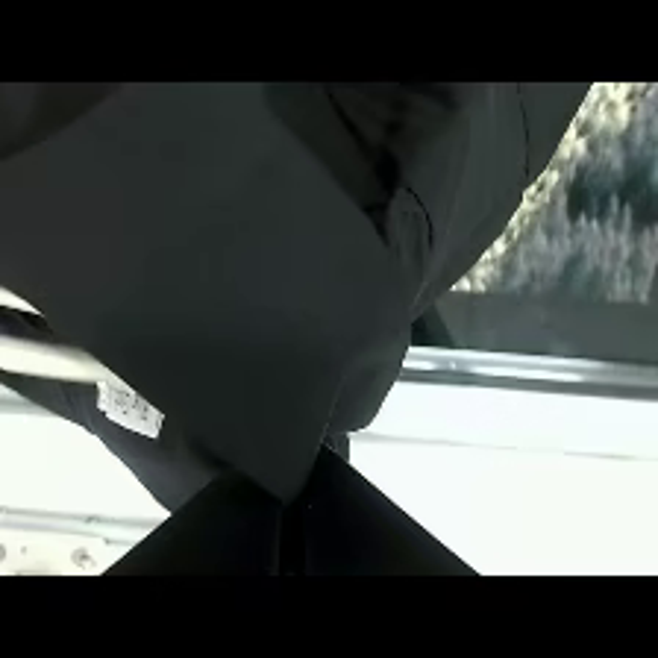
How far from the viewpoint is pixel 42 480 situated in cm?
51.5

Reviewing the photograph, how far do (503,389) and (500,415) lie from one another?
1.9cm

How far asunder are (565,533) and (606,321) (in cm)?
15.4

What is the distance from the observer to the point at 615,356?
42.2cm

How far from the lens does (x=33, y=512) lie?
0.523 metres

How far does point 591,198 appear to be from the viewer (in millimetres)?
392

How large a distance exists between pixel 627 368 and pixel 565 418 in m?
0.049

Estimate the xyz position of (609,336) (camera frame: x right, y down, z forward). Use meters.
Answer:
(0.201, -0.018, 0.418)

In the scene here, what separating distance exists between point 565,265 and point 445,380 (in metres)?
0.102

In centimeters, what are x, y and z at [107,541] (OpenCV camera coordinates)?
(-13.9, 13.8, 52.5)

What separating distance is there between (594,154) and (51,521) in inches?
17.83

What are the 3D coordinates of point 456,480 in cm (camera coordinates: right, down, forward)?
(11.9, 8.0, 46.8)

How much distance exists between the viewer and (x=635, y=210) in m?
0.391

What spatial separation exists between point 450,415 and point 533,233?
12.8cm

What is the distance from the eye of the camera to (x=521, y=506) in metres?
0.468

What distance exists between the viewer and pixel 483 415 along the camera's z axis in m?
0.449

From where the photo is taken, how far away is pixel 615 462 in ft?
1.465

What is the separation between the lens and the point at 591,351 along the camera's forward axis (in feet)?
1.387
